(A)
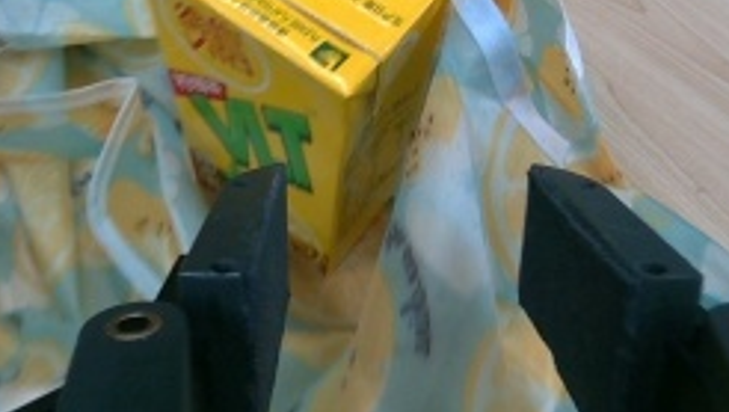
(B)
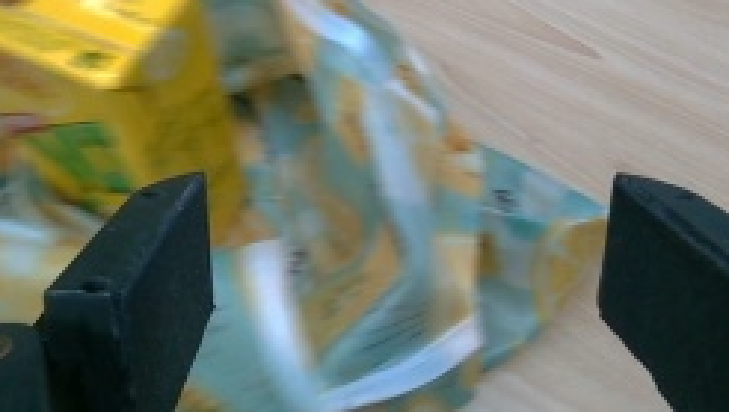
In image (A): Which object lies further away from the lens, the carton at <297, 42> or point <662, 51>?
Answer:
point <662, 51>
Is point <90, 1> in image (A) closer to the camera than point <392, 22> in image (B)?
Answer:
yes
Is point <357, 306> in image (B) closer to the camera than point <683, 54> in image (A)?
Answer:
yes
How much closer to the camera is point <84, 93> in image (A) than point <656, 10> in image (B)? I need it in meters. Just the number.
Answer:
0.097
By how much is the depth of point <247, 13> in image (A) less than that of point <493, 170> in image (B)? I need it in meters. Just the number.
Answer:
0.091
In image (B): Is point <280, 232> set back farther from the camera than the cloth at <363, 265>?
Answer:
yes
